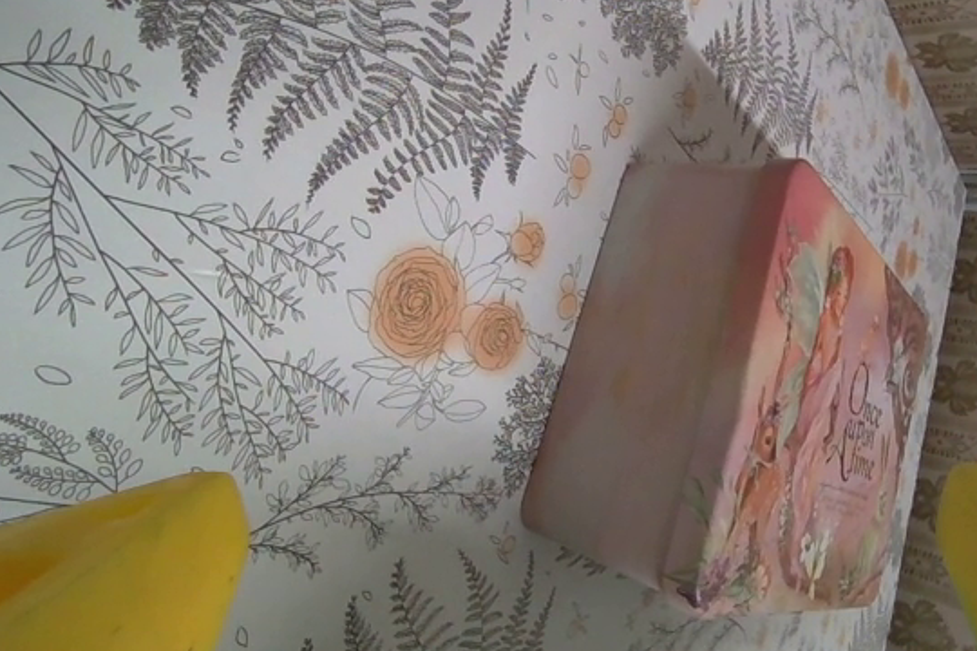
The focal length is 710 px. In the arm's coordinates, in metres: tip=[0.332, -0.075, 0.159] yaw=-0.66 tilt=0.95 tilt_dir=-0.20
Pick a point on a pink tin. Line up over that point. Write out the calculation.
Pink tin: at (719, 386)
Where the gripper would land: (164, 348)
Error right in the image ≈ 0.160 m
Error up in the image ≈ -0.034 m
Image right, in the arm's axes = (cos(yaw), sin(yaw)) = (cos(-0.66), sin(-0.66)) = (0.790, -0.613)
Image up, in the arm's axes = (-sin(yaw), cos(yaw)) = (0.613, 0.790)
Move = error right × image right + error up × image up = 0.160 × (0.790, -0.613) + (-0.034) × (0.613, 0.790) = (0.106, -0.125) m
New position = tip + move = (0.332, -0.075) + (0.106, -0.125) = (0.438, -0.200) m
Distance to move = √(0.106² + (-0.125)²) = 0.164 m
Lined up to begin with (within 0.02 m)? 0.164 ≥ 0.02, so no
